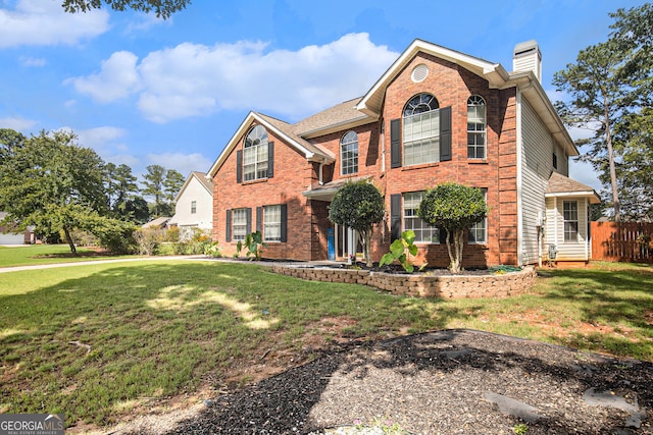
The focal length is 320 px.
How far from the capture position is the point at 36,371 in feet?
12.8

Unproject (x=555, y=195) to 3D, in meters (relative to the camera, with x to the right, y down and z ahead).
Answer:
(9.54, -0.93, 13.45)

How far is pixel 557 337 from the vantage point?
4.99 meters

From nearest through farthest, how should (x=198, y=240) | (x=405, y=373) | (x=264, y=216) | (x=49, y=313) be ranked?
(x=405, y=373) → (x=49, y=313) → (x=264, y=216) → (x=198, y=240)

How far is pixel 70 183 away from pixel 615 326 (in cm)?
2525

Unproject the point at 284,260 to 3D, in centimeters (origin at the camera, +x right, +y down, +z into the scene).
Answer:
(-195, 198, 1488)

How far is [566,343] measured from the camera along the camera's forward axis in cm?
473

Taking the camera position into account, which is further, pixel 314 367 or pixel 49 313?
pixel 49 313

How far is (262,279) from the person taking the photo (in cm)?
927

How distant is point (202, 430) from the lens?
2.58 meters

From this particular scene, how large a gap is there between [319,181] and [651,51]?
24225mm

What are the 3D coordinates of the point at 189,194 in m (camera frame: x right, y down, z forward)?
(-13.62, -2.33, 32.03)

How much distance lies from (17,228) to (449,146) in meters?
24.7

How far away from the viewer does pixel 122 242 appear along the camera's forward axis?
20406 mm

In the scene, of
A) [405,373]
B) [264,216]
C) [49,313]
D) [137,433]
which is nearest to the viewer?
[137,433]

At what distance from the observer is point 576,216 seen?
13.8m

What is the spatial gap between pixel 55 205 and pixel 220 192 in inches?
384

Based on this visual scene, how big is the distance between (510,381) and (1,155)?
63.5 metres

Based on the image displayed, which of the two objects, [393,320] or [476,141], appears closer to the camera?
[393,320]

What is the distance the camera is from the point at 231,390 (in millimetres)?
3451

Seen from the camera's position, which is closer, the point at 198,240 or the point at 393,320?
the point at 393,320

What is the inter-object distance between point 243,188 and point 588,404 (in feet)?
53.8

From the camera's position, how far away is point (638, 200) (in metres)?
24.9
